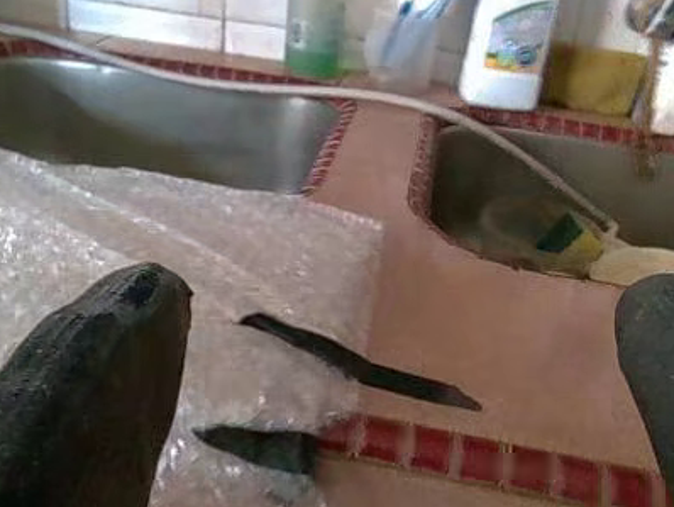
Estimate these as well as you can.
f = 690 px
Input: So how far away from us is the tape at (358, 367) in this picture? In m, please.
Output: 0.296 metres
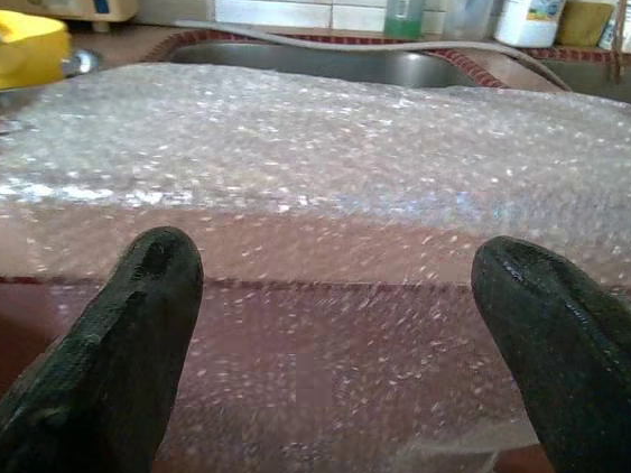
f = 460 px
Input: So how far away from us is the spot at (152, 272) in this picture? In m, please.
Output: 0.081 metres
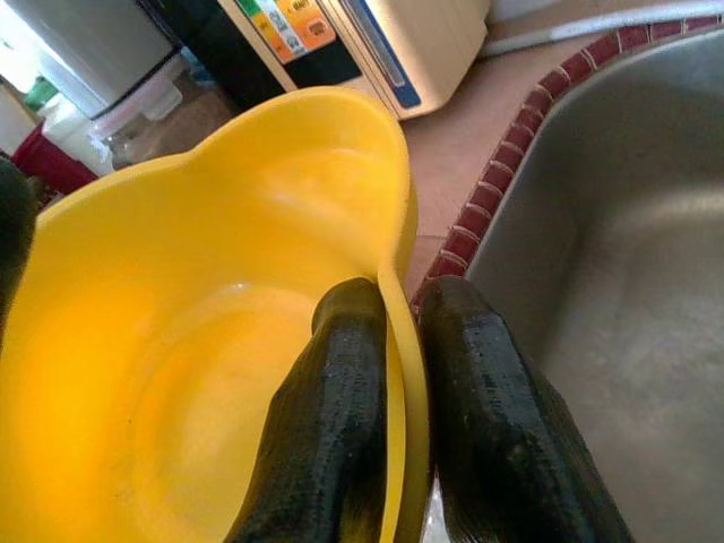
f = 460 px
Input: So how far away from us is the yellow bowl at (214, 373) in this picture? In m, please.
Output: 0.139 metres
